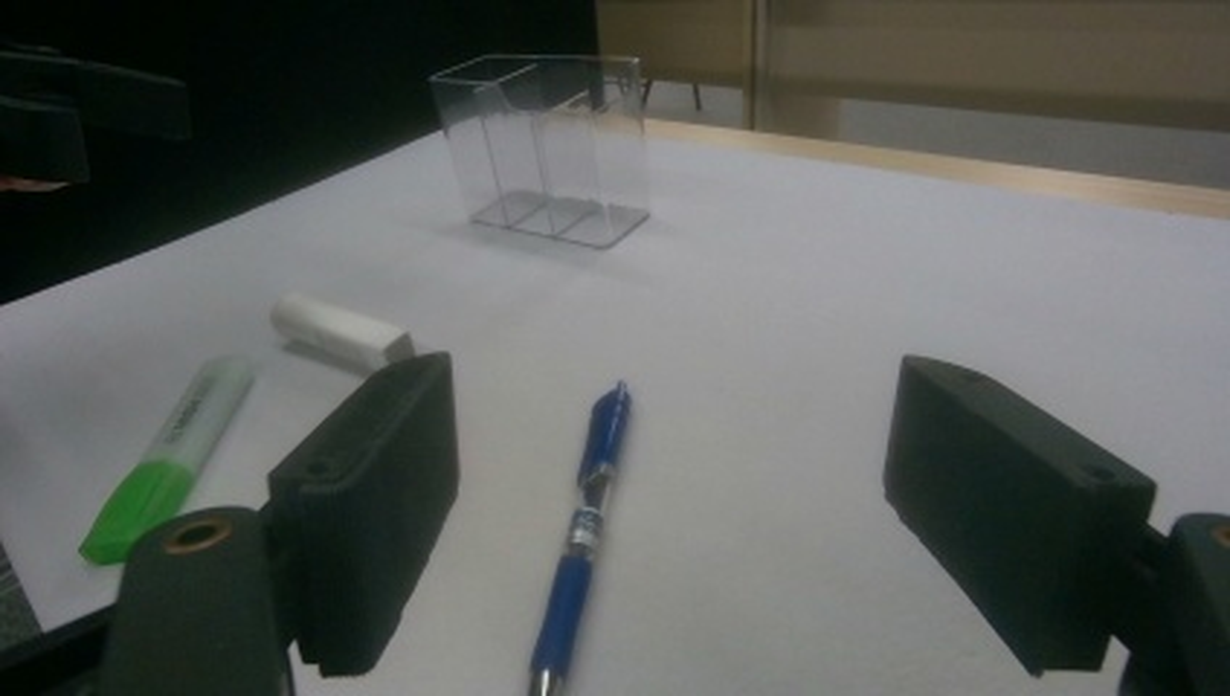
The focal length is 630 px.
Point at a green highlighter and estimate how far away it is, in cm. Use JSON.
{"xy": [143, 503], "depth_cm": 25.0}
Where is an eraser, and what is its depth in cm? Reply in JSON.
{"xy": [364, 340], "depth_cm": 31.4}
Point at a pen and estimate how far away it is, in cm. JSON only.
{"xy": [613, 410], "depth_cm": 26.4}
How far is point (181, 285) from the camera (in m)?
0.426
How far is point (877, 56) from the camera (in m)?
1.478
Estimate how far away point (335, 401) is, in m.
0.308
